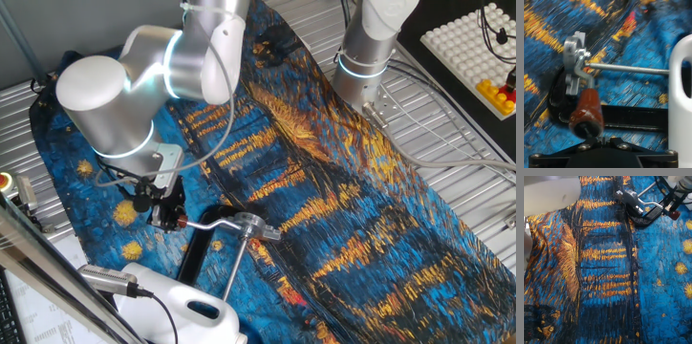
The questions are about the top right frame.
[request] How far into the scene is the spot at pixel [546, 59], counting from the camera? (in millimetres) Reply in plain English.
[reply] Relative to the camera, the spot at pixel [546, 59] sits at a depth of 478 mm.
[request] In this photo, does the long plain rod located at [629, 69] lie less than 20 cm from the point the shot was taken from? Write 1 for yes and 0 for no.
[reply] 0
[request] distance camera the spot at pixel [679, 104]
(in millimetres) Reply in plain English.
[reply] The spot at pixel [679, 104] lies at roughly 346 mm from the camera.
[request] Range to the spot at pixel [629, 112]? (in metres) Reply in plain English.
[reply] The camera is separated from the spot at pixel [629, 112] by 0.410 m.
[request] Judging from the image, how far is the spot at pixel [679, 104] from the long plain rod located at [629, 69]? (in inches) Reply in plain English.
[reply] The Euclidean distance from the spot at pixel [679, 104] to the long plain rod located at [629, 69] measures 5.2 in.
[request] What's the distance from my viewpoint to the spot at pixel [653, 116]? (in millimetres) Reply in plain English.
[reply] The spot at pixel [653, 116] lies at roughly 405 mm from the camera.
